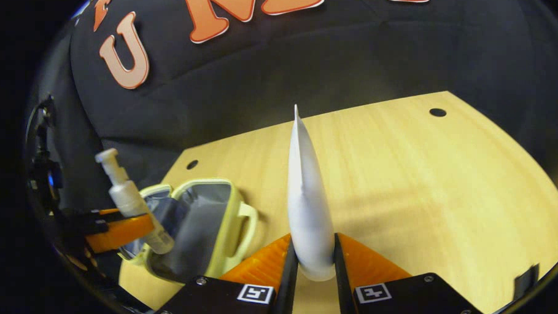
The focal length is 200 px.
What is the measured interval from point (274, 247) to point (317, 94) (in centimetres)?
52.2

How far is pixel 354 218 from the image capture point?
31.0 centimetres

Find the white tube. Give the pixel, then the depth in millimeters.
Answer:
(306, 199), 96 millimeters

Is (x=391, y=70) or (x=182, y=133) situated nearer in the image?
(x=391, y=70)

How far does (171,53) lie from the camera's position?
433 millimetres

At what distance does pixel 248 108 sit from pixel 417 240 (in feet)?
1.91

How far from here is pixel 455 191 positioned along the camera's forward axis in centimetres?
24.7

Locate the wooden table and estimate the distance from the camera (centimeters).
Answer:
(408, 180), 31.8 centimeters

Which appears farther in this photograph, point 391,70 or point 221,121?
point 221,121

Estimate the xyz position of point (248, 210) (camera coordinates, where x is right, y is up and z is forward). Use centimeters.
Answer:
(-6.1, -11.5, 36.0)

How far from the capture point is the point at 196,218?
439mm

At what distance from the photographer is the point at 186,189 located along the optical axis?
1.561 feet

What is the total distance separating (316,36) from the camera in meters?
0.40

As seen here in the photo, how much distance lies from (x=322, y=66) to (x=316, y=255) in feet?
1.67

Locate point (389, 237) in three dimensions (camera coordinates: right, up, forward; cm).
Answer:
(16.9, -15.0, 25.3)

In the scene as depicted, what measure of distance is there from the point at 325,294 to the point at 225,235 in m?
0.19

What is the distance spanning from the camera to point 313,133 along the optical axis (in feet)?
1.82

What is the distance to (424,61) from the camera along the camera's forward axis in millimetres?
400

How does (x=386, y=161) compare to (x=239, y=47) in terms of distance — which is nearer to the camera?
(x=386, y=161)
